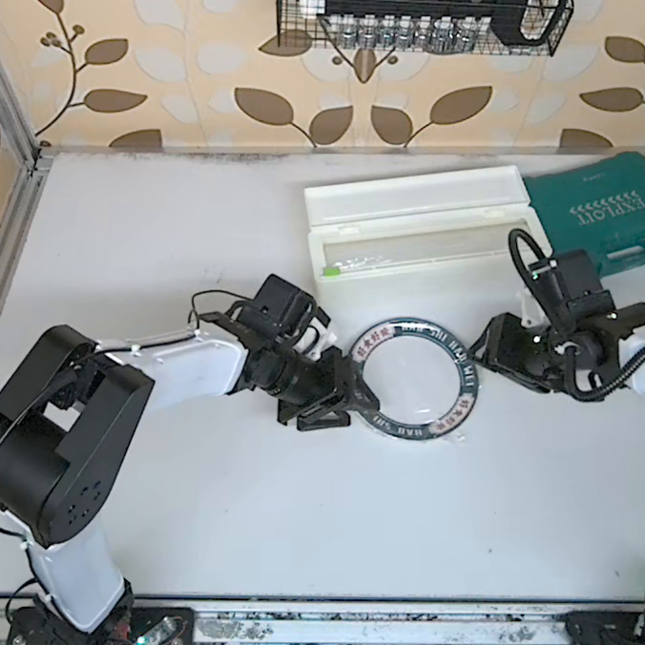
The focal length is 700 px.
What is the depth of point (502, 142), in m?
1.258
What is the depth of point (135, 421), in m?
0.508
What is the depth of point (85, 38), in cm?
109.4
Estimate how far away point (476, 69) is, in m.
1.137
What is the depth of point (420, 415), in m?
0.917
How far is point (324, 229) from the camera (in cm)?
102.8
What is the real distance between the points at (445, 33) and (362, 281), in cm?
35.2
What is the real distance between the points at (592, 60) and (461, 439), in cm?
63.5
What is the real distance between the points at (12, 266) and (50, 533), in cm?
71.7
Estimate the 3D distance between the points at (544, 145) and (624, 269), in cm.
30.3
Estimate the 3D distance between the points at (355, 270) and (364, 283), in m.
0.025
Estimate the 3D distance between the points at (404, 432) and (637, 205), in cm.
52.2
